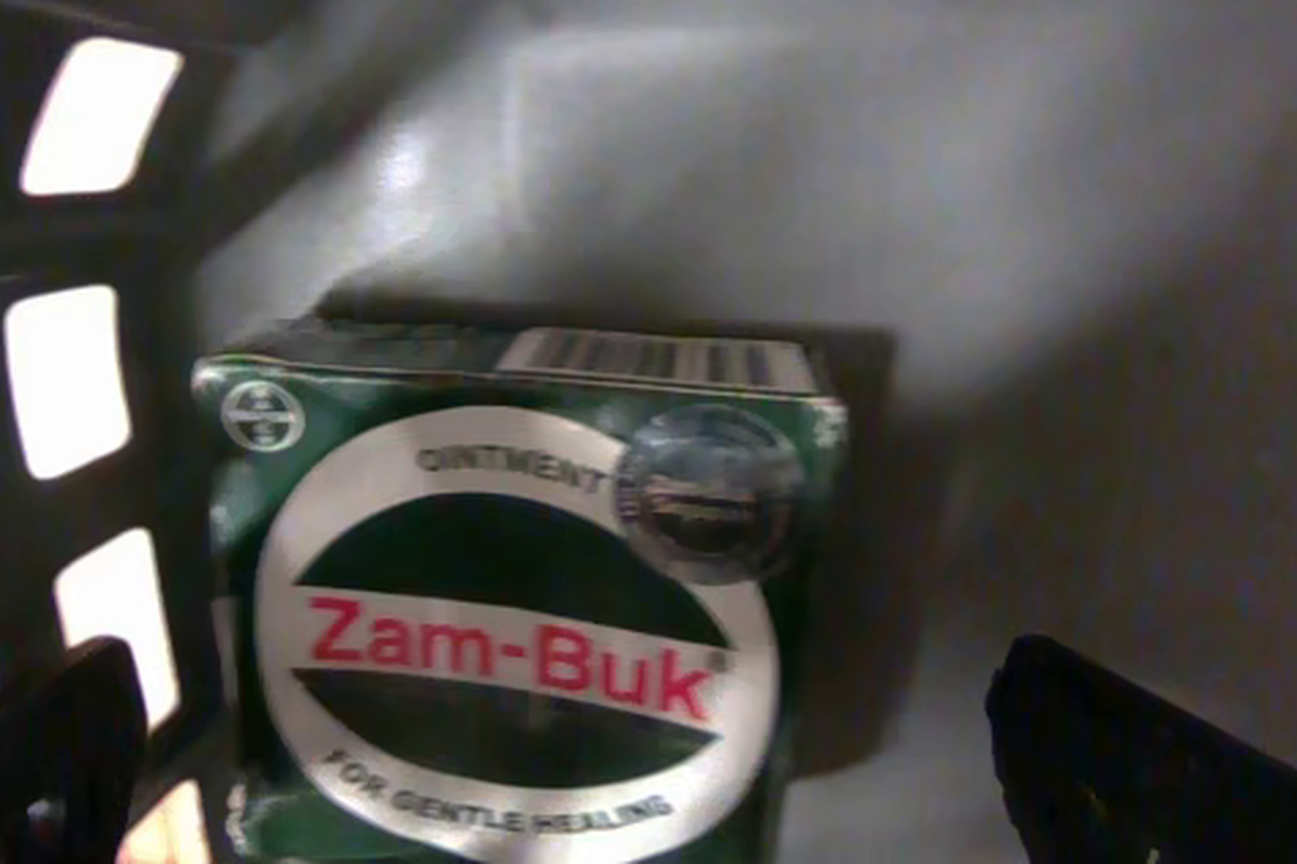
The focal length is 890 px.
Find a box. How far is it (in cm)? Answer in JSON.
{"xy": [524, 513], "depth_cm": 9.1}
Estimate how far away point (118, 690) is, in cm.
9.2
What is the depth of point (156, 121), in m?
0.092
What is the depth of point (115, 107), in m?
0.086
